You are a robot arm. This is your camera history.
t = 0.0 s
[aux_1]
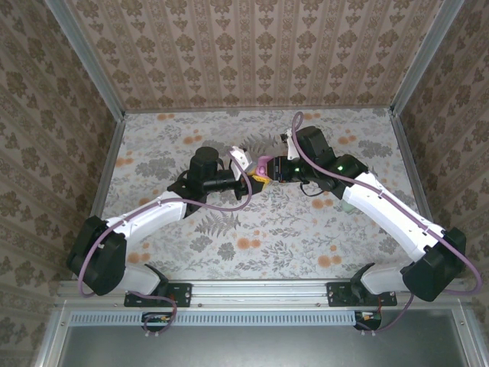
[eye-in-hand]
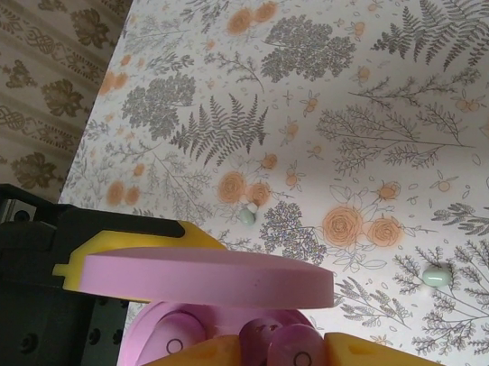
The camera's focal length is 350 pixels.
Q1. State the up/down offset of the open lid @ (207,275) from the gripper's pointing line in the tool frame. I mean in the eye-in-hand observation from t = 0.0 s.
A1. Up: 0.034 m

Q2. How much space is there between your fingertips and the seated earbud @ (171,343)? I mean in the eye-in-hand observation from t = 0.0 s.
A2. About 0.029 m

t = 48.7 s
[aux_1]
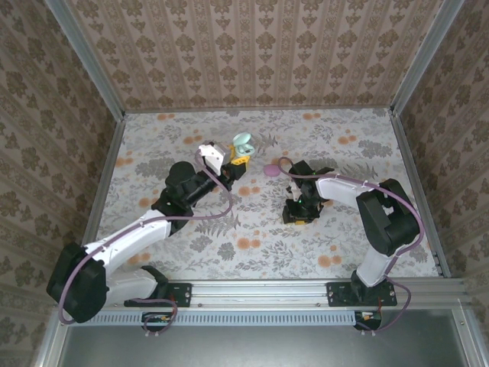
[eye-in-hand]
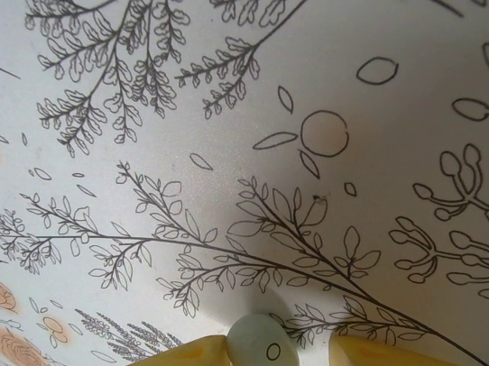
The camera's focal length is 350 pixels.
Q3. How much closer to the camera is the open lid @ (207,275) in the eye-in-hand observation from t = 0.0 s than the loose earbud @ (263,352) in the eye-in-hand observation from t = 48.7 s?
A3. 0.023 m

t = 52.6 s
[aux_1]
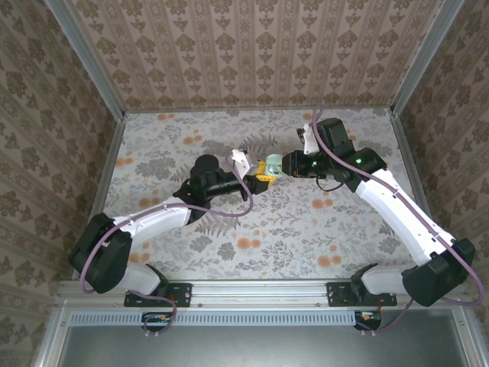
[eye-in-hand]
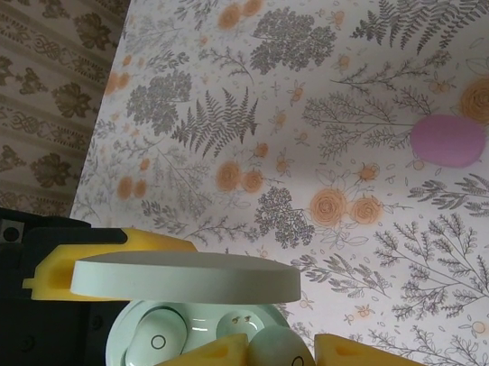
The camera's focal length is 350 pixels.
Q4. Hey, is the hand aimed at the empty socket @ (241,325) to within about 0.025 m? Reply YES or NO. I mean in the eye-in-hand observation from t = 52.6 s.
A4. YES

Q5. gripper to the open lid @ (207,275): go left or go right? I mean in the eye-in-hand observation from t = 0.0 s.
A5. Left

